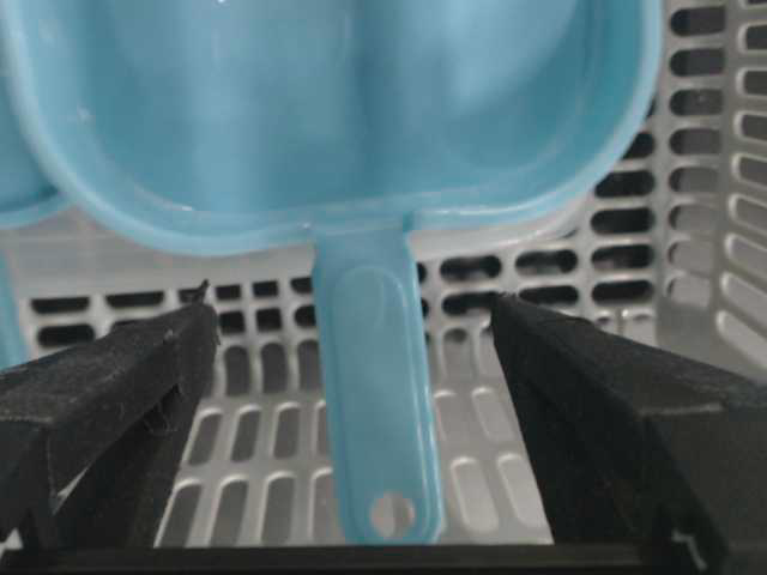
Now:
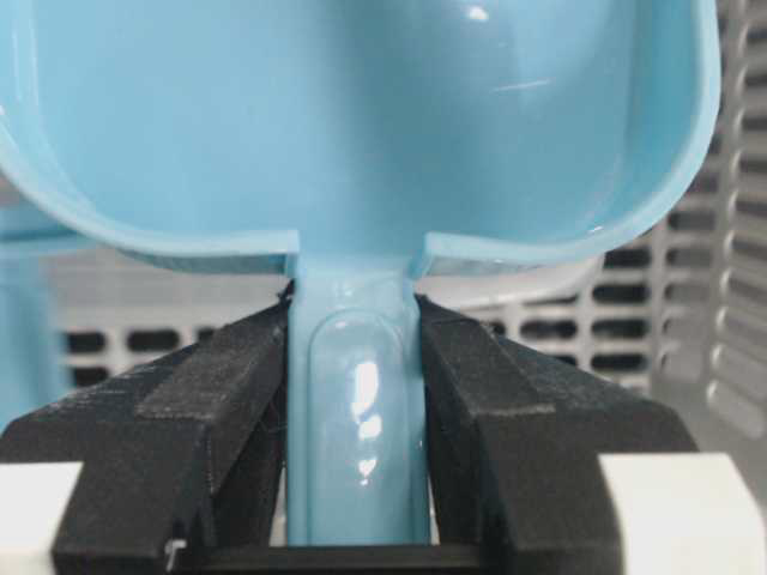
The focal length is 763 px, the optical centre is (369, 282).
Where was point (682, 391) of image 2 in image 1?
[692, 316]
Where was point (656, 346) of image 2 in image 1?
[662, 274]
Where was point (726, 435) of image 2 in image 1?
[737, 367]
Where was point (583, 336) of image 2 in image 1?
[583, 268]
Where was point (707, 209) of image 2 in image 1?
[713, 124]
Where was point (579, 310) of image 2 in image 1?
[578, 242]
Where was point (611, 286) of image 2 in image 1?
[612, 212]
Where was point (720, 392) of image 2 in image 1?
[731, 316]
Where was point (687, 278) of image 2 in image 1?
[693, 202]
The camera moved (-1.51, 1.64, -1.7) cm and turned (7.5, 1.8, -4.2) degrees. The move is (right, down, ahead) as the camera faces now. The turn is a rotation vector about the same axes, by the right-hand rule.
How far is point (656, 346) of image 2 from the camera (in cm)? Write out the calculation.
In image 1: (662, 274)
Lens distortion: small
Corrected for the turn = (662, 274) rotated by (-7.5, -1.8, 4.2) degrees = (633, 394)
Parallax in y = 394 − 346 = 48 px
Pixels from centre = 394 − 282 = 112 px
Depth = (focal length × move down − pixels from centre × move ahead) ÷ parallax = (763 × 1.64 − 112 × (-1.7)) ÷ 48 = (1251.32 − (-190.4)) ÷ 48 = 1441.72 ÷ 48 = 30.0 cm
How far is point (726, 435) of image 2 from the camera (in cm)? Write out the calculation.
In image 1: (737, 367)
Lens distortion: small
Corrected for the turn = (737, 367) rotated by (-7.5, -1.8, 4.2) degrees = (706, 495)
Parallax in y = 495 − 435 = 60 px
Pixels from centre = 495 − 282 = 213 px
Depth = (focal length × move down − pixels from centre × move ahead) ÷ parallax = (763 × 1.64 − 213 × (-1.7)) ÷ 60 = (1251.32 − (-362.1)) ÷ 60 = 1613.42 ÷ 60 = 26.9 cm
